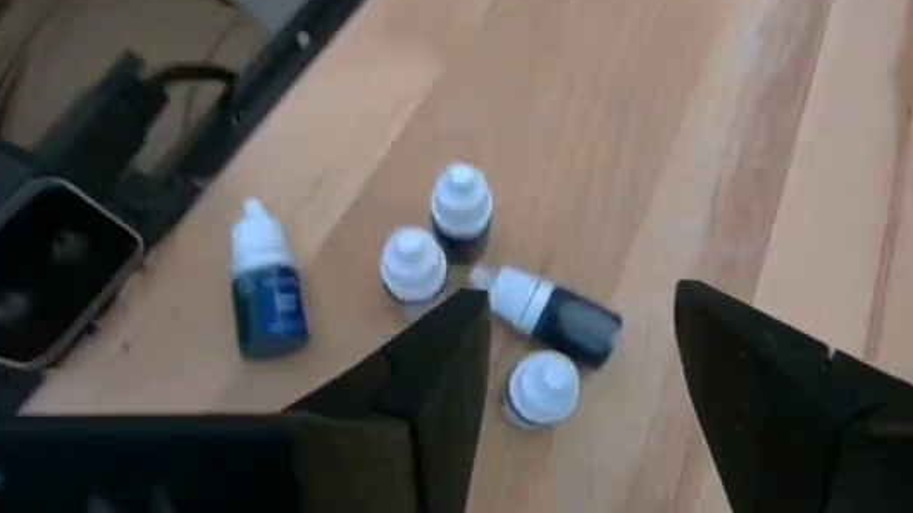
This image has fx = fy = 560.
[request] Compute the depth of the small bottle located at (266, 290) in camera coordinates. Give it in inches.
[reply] approx. 6.1 inches
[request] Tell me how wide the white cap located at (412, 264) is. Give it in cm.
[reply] approx. 1.7 centimetres
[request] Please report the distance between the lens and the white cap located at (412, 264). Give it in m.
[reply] approx. 0.141 metres
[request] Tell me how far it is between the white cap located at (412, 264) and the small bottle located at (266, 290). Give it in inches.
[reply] approx. 1.9 inches
